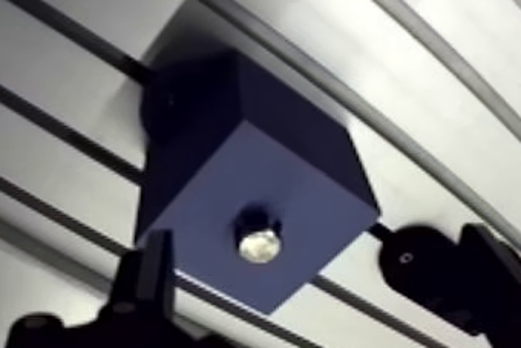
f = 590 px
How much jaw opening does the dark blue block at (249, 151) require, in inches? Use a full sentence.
The estimated width of the dark blue block at (249, 151) is 4.3 inches.
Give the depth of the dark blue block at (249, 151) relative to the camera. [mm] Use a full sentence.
The dark blue block at (249, 151) is at a depth of 218 millimetres.
